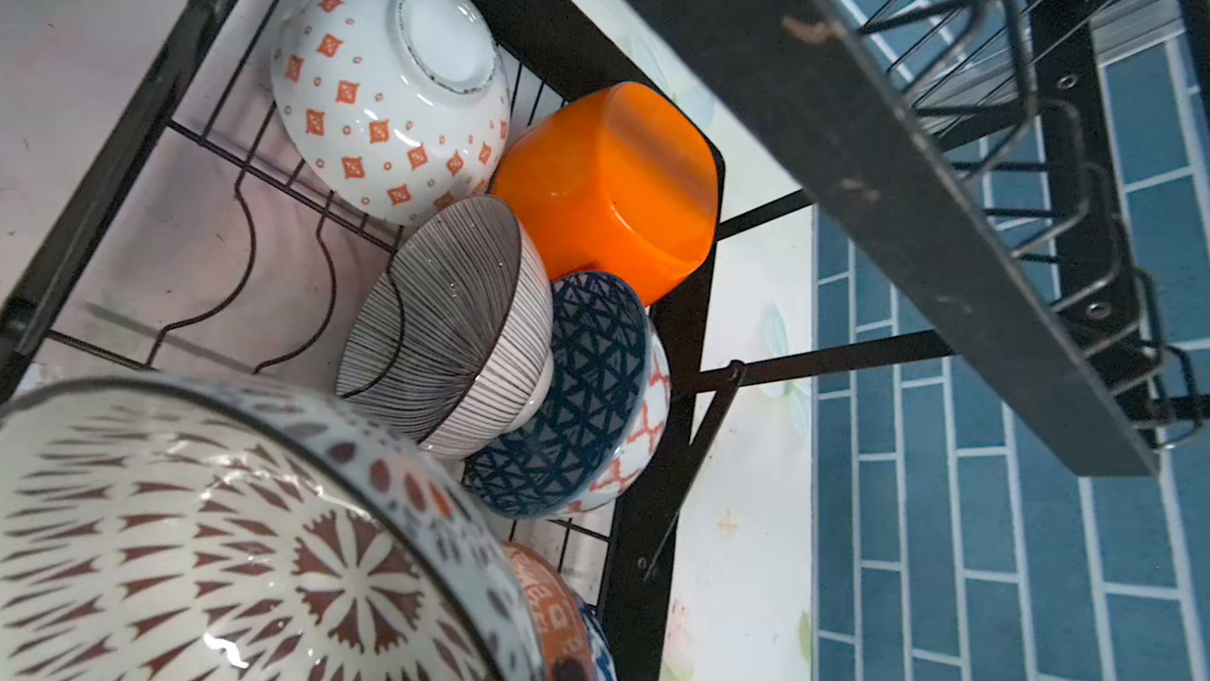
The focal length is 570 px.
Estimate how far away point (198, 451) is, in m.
0.12
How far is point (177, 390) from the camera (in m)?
0.08
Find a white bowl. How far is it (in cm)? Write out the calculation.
Pixel: (389, 74)
Opposite edges: (295, 143), (491, 37)
Span in pixels = √((491 − 295)² + (143 − 37)²) = 223 px
True span ≈ 9.7 cm
Depth = focal length × true span ÷ span in pixels = 570 × 9.7 ÷ 223 = 24.8 cm
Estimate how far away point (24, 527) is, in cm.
10.5
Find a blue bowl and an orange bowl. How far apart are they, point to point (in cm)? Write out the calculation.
Blue bowl: at (535, 469), depth ≈ 25.1 cm
Orange bowl: at (609, 176), depth ≈ 26.2 cm
Offset in the image plane ≈ 12.8 cm
Depth offset = 26.2 − 25.1 = 1.1 cm
Total distance = √(offset in the image plane² + depth offset²) = √(12.8² + 1.1²) = 12.8 cm
